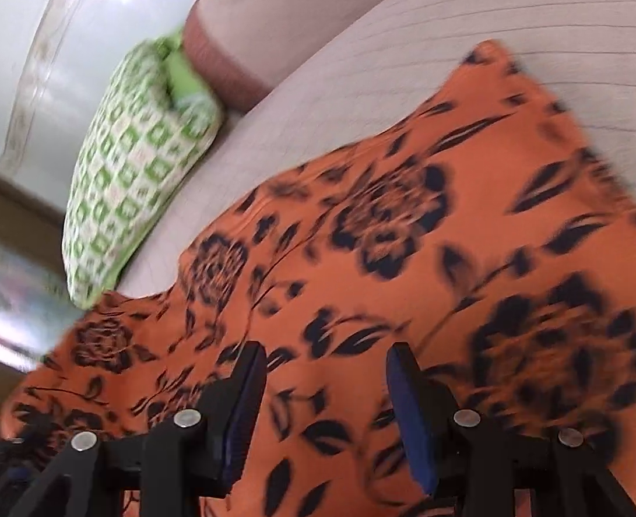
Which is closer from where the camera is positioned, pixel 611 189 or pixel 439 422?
pixel 439 422

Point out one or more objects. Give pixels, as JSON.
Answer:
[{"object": "orange floral cloth", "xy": [433, 264]}]

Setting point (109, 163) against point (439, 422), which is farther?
point (109, 163)

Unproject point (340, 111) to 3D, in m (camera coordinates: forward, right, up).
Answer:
(0.309, 0.020, 0.134)

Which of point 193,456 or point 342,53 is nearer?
point 193,456

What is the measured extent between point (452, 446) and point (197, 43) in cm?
65.4

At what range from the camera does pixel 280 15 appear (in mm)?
443

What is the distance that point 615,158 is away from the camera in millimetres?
118

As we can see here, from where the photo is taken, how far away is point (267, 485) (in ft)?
0.455

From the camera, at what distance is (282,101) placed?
0.435 m

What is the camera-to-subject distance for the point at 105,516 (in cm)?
4.6

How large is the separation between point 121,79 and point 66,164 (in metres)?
0.653

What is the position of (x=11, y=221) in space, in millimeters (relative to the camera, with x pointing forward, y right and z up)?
(872, -1023, 114)

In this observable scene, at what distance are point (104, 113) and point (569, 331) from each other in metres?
0.700

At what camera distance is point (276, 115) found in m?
0.425

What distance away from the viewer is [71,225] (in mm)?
574

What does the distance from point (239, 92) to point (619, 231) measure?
575mm

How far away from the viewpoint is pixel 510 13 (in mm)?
200
